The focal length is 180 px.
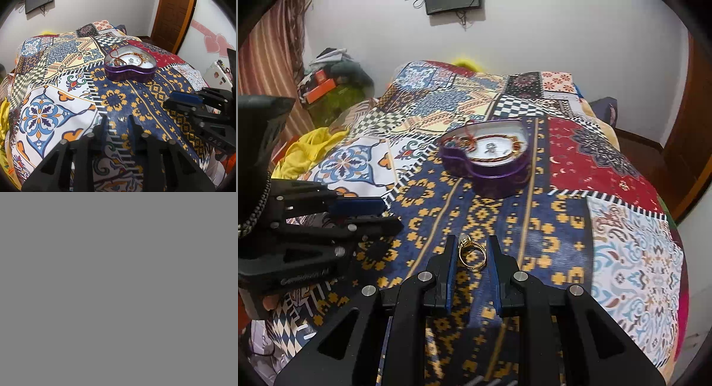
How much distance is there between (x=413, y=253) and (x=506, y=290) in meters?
0.087

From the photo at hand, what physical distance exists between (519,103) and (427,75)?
429 millimetres

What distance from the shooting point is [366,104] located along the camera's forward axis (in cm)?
89.4

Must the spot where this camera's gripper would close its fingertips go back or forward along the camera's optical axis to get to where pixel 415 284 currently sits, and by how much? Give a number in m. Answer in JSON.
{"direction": "back", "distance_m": 0.058}

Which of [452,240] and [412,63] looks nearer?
[452,240]

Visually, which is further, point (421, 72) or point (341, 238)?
point (421, 72)

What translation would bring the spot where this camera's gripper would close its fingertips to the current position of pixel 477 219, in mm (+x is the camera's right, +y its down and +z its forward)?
(5, -18, 19)

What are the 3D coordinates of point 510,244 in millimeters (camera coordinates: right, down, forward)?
(29, 34, 126)

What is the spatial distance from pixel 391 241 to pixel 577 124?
318 millimetres

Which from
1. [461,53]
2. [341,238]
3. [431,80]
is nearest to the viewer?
[341,238]

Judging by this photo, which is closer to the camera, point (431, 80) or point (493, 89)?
point (431, 80)

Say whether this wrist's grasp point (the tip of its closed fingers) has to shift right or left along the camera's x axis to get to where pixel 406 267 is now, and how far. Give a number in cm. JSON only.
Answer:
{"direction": "left", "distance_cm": 4.8}

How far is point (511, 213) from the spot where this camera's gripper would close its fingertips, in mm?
43

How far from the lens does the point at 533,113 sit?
0.266 m

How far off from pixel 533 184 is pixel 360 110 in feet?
3.743

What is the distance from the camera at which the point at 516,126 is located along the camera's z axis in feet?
0.650

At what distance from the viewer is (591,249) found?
104 mm

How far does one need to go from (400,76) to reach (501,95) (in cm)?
44.3

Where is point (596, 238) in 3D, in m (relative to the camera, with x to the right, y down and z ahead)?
(0.093, 0.030, 0.107)

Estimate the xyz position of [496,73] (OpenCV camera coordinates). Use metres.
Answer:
(0.214, -0.942, 1.175)

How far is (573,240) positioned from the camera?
11.3 cm

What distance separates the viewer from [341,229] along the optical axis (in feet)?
0.338

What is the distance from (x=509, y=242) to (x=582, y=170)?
0.381 ft

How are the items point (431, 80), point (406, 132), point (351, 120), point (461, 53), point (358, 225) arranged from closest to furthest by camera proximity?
point (358, 225) → point (406, 132) → point (431, 80) → point (351, 120) → point (461, 53)

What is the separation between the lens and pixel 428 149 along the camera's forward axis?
0.804ft

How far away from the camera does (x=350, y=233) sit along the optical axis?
0.104 metres

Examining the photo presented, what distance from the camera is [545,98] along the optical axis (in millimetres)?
524
